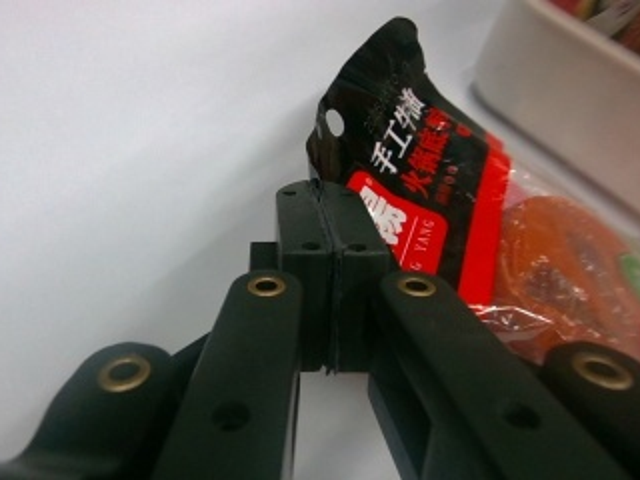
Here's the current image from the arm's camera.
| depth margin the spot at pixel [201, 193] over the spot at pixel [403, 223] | 3.0 cm |
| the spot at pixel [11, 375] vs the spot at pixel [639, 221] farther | The spot at pixel [639, 221] |
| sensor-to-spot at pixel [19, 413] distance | 10.2 cm |
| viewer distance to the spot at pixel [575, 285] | 12.0 cm |
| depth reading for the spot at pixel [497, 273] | 11.6 cm |
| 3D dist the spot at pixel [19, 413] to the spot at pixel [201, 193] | 8.3 cm |
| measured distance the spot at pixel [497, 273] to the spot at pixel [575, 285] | 2.2 cm |
